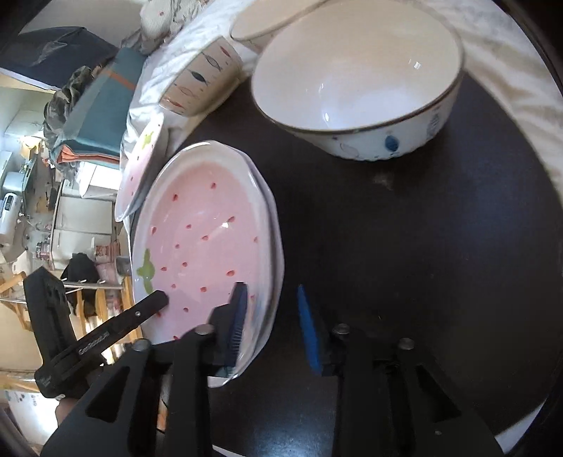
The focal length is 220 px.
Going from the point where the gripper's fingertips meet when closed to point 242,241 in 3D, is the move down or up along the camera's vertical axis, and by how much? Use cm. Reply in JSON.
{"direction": "up", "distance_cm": 3.1}

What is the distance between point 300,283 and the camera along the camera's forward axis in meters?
0.135

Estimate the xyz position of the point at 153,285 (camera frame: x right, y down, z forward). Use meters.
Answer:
(-0.125, 0.054, 0.199)

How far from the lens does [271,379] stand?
0.138m

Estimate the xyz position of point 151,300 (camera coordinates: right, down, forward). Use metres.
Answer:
(-0.114, 0.063, 0.175)

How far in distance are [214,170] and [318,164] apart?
7.7cm

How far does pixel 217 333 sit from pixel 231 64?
0.767ft

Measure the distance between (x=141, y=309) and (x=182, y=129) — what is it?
0.242 m

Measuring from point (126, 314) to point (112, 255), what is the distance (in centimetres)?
227.7

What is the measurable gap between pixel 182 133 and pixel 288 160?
198mm

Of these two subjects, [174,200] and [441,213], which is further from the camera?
[174,200]

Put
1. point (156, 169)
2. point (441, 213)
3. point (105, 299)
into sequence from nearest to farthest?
point (441, 213) → point (156, 169) → point (105, 299)

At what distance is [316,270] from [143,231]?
184 millimetres

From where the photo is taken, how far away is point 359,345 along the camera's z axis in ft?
0.219

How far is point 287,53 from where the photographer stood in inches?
3.70

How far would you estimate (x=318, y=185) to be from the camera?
0.440ft

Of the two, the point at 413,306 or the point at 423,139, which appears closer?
the point at 423,139

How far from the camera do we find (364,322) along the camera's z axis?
0.351 ft

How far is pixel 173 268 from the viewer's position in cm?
19.5

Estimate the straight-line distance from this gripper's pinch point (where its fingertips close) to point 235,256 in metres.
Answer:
0.040

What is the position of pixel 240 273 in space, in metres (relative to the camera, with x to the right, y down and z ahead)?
(-0.022, 0.027, 0.145)

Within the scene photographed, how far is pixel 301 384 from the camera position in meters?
0.124

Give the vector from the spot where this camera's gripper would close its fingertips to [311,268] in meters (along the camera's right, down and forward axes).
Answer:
(0.023, -0.015, 0.002)

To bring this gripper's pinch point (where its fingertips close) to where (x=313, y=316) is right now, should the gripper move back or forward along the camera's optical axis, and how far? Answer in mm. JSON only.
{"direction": "back", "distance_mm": 41}

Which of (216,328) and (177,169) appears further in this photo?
(177,169)

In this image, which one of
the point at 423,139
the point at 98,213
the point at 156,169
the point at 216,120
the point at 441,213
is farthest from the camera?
the point at 98,213

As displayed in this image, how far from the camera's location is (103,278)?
5.256ft
